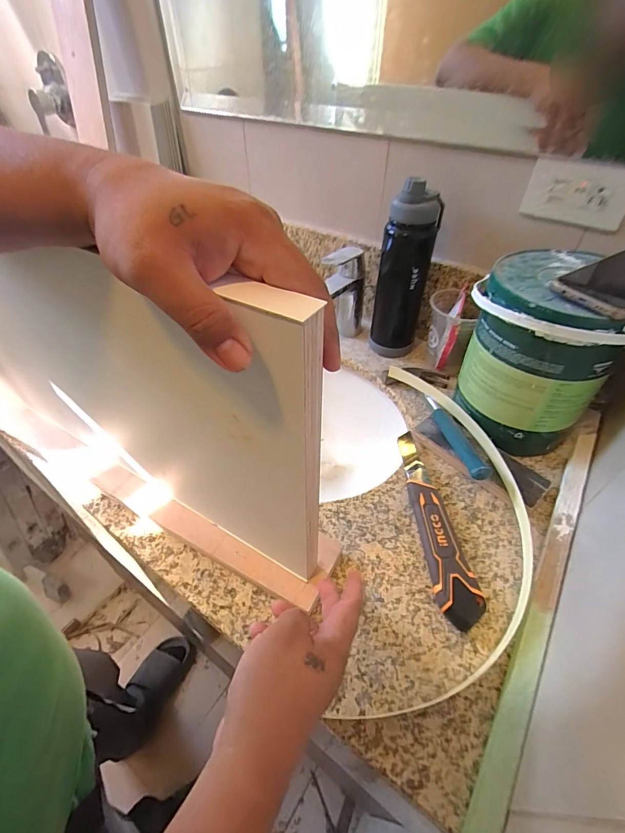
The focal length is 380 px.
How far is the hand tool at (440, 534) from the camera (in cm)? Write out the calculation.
Edges: (398, 440), (478, 621)
Physical size parallel to the image plane ≈ 23.9 cm
Size in the image = √((478 − 398)² + (621 − 440)²) = 198 px
Distance from the camera = focal length × physical size / size in the image = 380 × 23.9 / 198 = 45.9 cm
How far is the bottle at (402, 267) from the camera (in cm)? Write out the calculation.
Edges: (423, 178), (382, 356)
Physical size parallel to the image plane ≈ 29.6 cm
Size in the image = √((423 − 382)² + (356 − 178)²) = 183 px
Distance from the camera = focal length × physical size / size in the image = 380 × 29.6 / 183 = 61.5 cm
